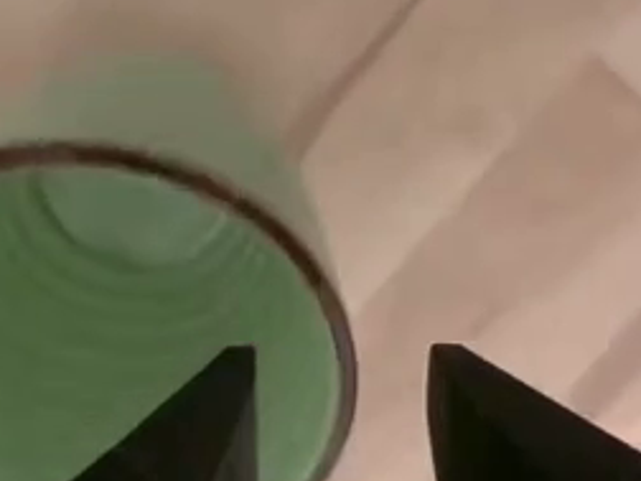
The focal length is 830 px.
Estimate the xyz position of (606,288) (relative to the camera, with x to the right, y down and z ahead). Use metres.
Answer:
(0.088, 0.015, 0.260)

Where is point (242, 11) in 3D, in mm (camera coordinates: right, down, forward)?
(-20, -59, 210)

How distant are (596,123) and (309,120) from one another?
0.264 ft

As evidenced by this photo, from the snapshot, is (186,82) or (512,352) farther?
(512,352)

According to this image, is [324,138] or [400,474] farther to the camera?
[400,474]

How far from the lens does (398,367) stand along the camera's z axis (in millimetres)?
266

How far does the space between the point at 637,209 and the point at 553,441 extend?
7.33 inches

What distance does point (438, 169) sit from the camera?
0.236 m

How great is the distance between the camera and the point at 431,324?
0.260 metres

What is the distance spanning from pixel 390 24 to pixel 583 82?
56 millimetres

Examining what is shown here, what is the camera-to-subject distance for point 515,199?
24.3 cm

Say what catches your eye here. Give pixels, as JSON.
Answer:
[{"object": "green mug", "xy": [77, 321]}]

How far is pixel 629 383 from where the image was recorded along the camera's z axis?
0.277 meters

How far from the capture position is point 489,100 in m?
0.228

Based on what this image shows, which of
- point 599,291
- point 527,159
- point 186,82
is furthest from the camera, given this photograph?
point 599,291

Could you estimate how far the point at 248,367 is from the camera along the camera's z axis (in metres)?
0.096

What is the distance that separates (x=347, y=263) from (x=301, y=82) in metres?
0.057

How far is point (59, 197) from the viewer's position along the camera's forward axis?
0.208 m
